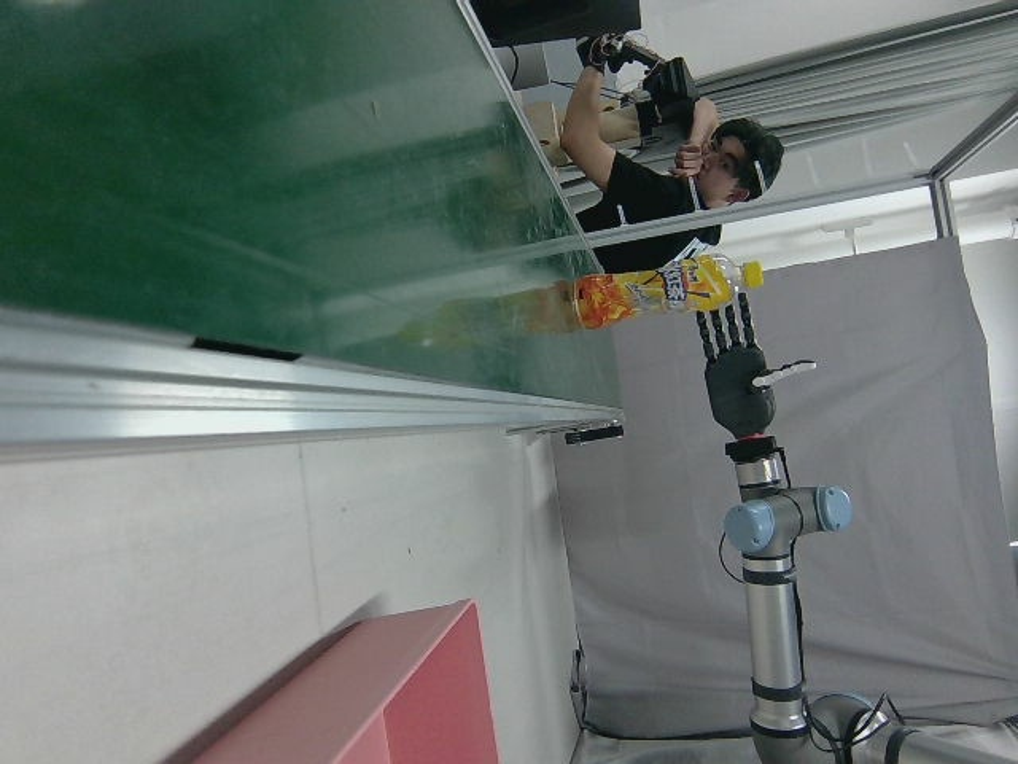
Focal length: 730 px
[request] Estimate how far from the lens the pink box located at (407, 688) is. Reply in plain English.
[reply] From the viewpoint of this photo, the pink box located at (407, 688) is 66.6 centimeters away.
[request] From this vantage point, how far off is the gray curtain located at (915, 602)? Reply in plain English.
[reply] Along the camera's viewing axis, the gray curtain located at (915, 602) is 154.5 centimeters out.
